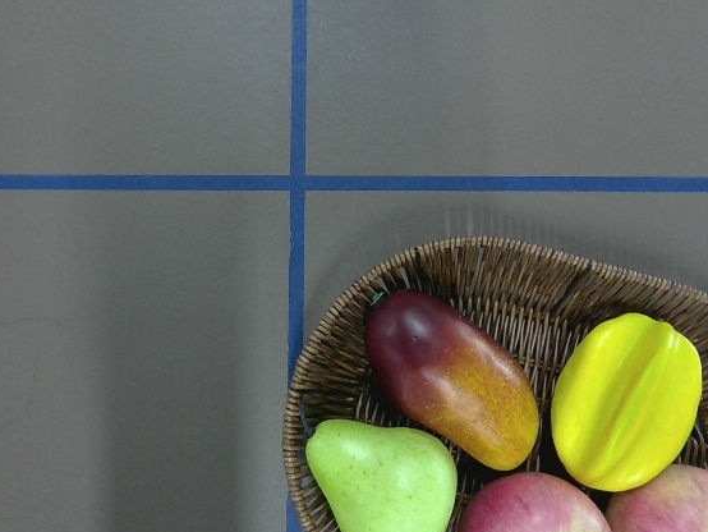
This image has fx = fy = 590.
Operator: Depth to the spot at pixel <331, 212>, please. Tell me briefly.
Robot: Estimated at 15.4 inches.
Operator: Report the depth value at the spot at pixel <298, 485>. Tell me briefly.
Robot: 13.4 inches from the camera.
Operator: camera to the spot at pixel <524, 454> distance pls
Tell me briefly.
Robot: Roughly 13.0 inches.
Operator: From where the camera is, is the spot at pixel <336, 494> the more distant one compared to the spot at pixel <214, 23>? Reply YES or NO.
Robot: NO
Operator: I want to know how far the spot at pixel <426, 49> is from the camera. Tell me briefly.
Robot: Depth: 15.7 inches.
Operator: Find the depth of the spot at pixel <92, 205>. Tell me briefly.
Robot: About 15.2 inches from the camera.
